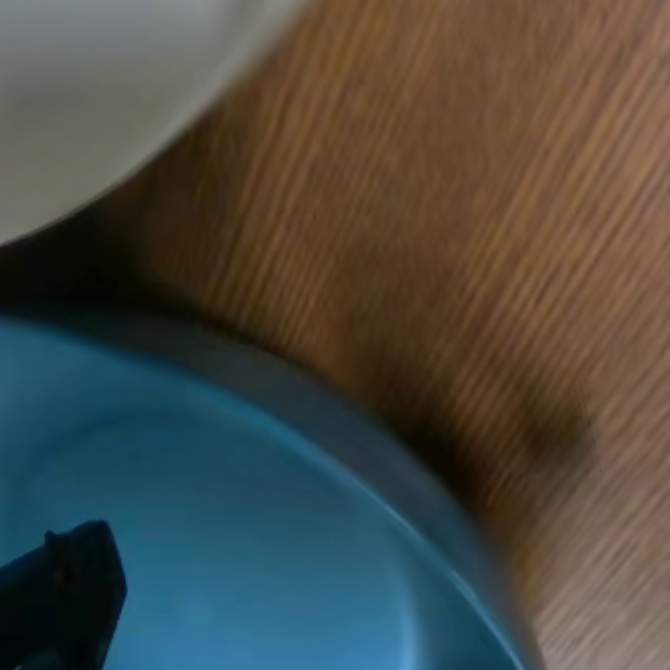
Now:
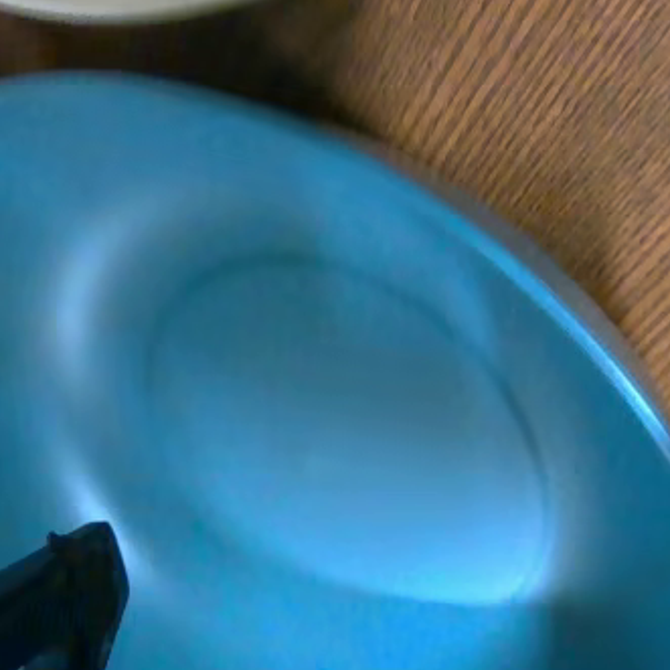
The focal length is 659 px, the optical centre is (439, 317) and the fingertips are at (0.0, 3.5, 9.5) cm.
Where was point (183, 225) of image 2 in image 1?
[21, 412]
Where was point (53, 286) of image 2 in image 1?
out of view
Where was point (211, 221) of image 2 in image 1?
[47, 404]
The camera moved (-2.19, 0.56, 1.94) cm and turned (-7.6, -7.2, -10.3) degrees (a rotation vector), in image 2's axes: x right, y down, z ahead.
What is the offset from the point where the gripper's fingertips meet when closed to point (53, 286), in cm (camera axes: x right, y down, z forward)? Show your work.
In image 1: out of view, so can't triangulate
Estimated depth ≈ 15.4 cm
Right of the camera = (x − centre x) × depth ÷ focal length = (53 − 439) × 15.4 ÷ 659 = -9.0 cm
Down from the camera = (y − centre y) × depth ÷ focal length = (286 − 317) × 15.4 ÷ 659 = -0.7 cm
From the fingertips = (right, down, depth) − fingertips = (-9.0, -0.7, 15.4) − (0.0, 3.5, 9.5) = (-9.0, -4.2, 5.9) cm
Between the fingers? no
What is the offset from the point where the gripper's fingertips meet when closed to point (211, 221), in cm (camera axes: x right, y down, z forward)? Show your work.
In image 1: (47, 404)
Lens distortion: small
Corrected for the turn = (47, 404) rotated by (7.6, 7.2, 10.3) degrees = (151, 254)
Disparity in x = 151 − 211 = -60 px
Pixels from centre = 151 − 439 = -288 px
Depth = (focal length × move right − pixels from centre × move ahead) ÷ disparity = (659 × (-2.19) − (-288) × 1.94) ÷ (-60) = (-1443.21 − (-558.72)) ÷ (-60) = -884.49 ÷ (-60) = 14.7 cm
Right of the camera = (x − centre x) × depth ÷ focal length = (211 − 439) × 14.7 ÷ 659 = -5.1 cm
Down from the camera = (y − centre y) × depth ÷ focal length = (221 − 317) × 14.7 ÷ 659 = -2.1 cm
From the fingertips = (right, down, depth) − fingertips = (-5.1, -2.1, 14.7) − (0.0, 3.5, 9.5) = (-5.1, -5.6, 5.2) cm
Between the fingers? no
